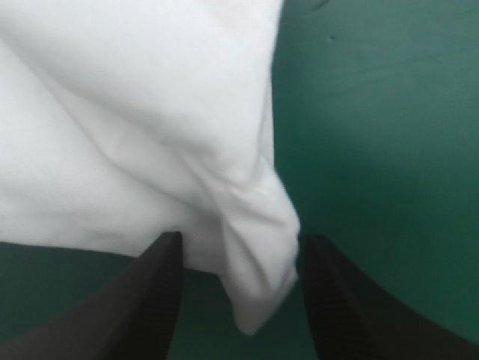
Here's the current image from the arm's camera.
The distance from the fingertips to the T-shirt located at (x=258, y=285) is 0.011 metres.
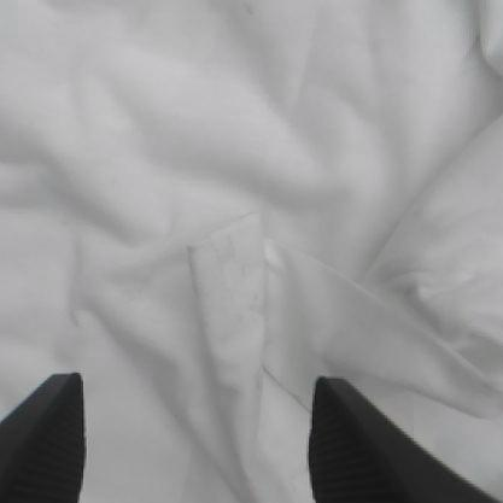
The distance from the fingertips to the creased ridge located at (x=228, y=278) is 0.097 metres.
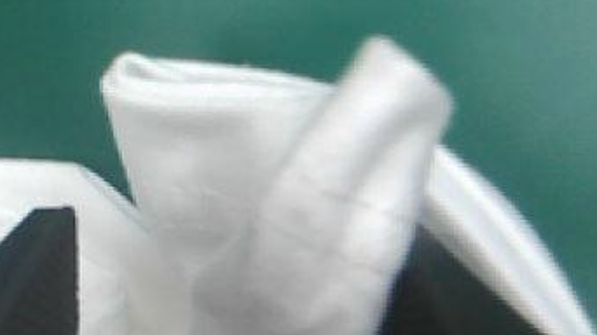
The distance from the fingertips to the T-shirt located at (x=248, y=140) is 0.020 metres.
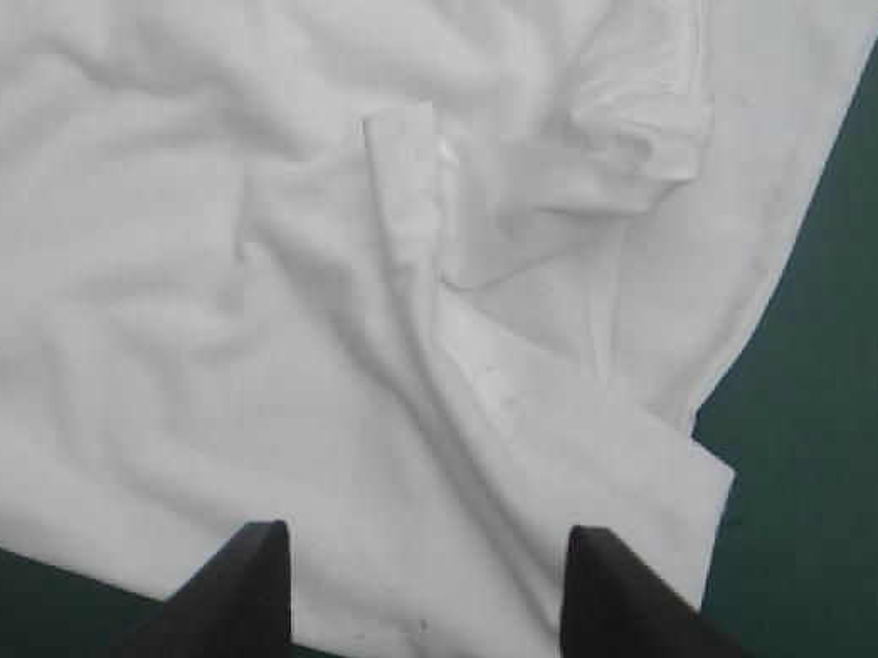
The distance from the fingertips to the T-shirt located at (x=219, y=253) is 0.222 metres.
